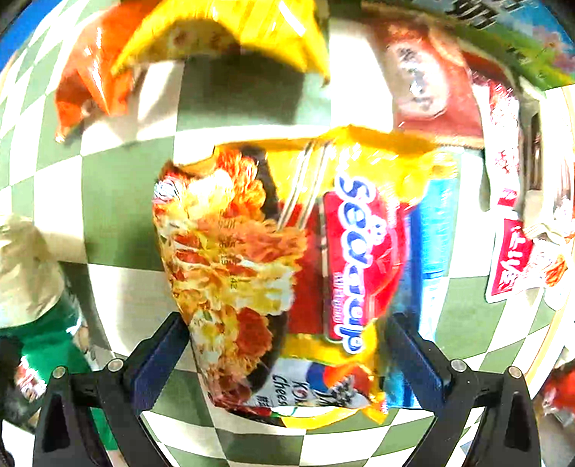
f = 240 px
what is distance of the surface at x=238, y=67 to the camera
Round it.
Looks like 9cm.

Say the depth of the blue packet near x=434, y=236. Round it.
Close to 9cm.

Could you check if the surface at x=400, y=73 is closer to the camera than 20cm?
yes

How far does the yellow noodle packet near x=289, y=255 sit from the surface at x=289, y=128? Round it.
Approximately 5cm.

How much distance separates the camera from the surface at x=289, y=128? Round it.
I'd estimate 9cm.

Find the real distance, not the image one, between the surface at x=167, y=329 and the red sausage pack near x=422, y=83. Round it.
It's about 16cm.

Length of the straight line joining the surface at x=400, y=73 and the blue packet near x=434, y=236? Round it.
That's roughly 8cm.

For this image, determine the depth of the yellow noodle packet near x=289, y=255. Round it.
Approximately 9cm.

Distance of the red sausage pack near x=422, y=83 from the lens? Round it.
It's about 8cm away.

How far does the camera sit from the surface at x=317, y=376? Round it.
8cm, roughly.

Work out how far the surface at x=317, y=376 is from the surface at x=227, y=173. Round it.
About 9cm.

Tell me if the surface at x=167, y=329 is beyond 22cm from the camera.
no

